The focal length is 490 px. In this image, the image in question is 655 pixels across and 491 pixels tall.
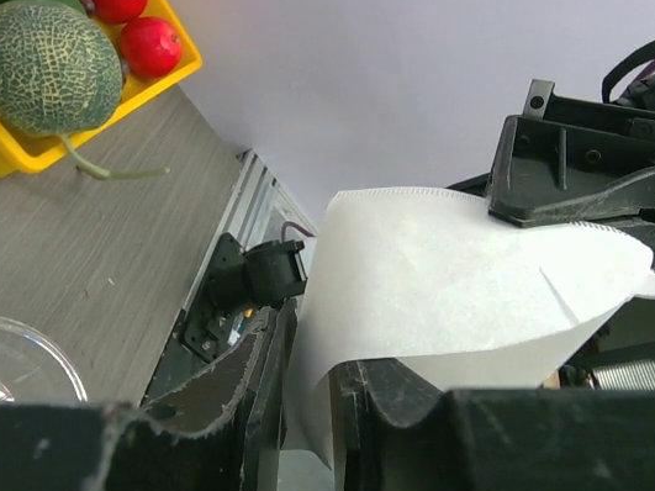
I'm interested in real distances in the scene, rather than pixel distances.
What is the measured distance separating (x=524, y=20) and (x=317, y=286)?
67.2 cm

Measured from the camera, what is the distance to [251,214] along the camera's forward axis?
2.652 ft

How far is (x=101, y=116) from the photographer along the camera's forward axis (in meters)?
0.431

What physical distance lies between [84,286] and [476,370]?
0.467m

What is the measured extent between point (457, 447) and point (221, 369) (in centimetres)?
6.7

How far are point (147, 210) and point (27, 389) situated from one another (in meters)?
0.393

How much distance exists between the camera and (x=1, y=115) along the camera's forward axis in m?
0.395

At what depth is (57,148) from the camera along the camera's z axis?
0.445m

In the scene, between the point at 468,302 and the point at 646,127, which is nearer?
the point at 468,302

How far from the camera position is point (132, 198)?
592mm

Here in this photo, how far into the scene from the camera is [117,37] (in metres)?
0.637

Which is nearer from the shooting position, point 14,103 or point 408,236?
point 408,236

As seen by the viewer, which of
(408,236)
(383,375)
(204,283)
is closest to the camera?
(383,375)

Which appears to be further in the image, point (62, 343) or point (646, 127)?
point (62, 343)

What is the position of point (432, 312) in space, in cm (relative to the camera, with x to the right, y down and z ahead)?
(2.9, 1.8, 13.2)

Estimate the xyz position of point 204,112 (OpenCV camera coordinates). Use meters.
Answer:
(-0.210, -0.226, 0.824)

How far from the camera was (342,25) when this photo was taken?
70.4cm

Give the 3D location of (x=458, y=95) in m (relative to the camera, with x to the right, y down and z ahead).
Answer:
(0.202, -0.232, 0.755)

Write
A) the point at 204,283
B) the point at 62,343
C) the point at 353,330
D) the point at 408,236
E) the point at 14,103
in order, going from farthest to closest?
1. the point at 204,283
2. the point at 62,343
3. the point at 14,103
4. the point at 408,236
5. the point at 353,330

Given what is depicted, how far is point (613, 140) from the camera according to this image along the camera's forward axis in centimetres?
21.2

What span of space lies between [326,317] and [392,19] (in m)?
0.659

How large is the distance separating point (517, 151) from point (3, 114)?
39.9 cm

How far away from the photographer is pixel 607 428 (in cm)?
3.3
